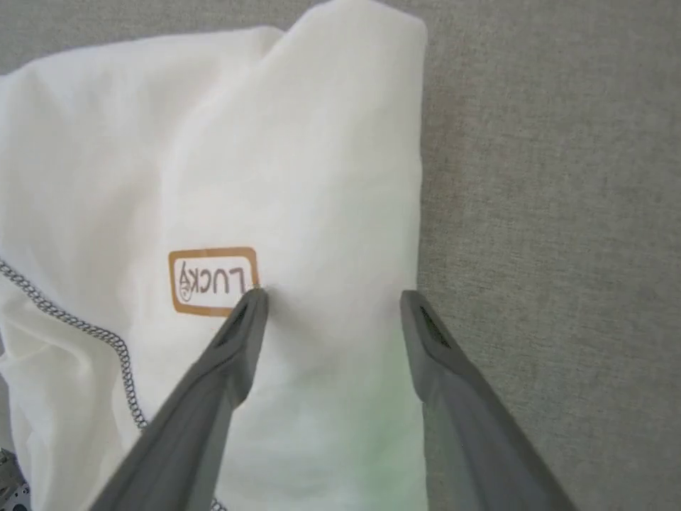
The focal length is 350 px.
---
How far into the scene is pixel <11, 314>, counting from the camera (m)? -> around 0.135 metres
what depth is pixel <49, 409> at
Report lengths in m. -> around 0.135 metres
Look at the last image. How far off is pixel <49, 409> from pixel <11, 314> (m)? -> around 0.042 metres
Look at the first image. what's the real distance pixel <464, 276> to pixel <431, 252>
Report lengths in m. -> around 0.016 metres
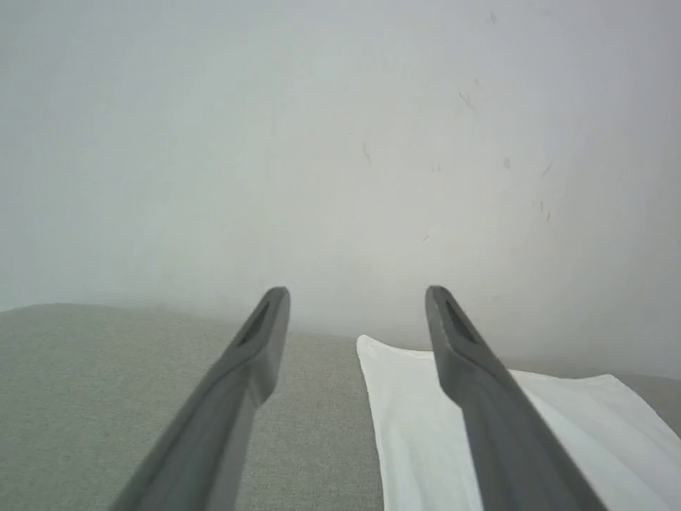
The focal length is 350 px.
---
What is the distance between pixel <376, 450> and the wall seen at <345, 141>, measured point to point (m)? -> around 0.357 metres
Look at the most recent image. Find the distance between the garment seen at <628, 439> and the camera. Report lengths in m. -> around 0.339 metres
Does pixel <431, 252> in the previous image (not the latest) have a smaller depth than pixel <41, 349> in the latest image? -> yep
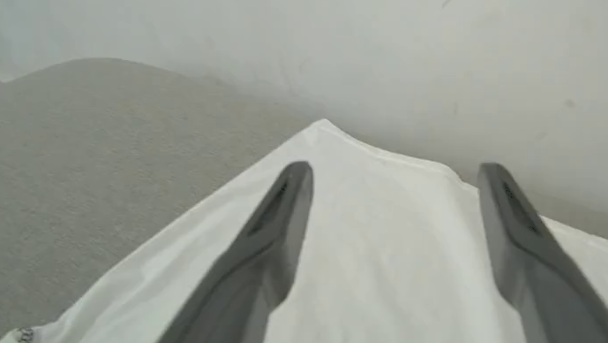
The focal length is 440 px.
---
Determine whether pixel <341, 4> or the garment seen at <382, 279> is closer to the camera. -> the garment seen at <382, 279>
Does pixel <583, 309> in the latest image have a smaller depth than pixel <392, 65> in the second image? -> yep
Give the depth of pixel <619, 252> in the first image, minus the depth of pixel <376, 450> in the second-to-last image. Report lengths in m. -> -0.158 metres
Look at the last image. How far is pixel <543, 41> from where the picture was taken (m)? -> around 0.391 metres
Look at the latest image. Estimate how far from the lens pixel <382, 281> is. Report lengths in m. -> around 0.302 metres
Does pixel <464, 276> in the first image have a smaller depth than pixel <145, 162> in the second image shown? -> yep
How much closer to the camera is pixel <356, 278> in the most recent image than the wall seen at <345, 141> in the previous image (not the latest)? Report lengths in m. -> 0.155 metres
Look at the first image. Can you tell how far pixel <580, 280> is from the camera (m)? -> around 0.136 metres
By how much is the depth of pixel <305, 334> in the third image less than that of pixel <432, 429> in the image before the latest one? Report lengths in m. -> 0.044 metres
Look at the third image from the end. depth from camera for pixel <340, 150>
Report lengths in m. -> around 0.104 metres
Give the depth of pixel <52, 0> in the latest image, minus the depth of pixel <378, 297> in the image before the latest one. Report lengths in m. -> 0.338 metres
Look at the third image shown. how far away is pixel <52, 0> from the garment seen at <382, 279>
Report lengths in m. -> around 0.890 metres
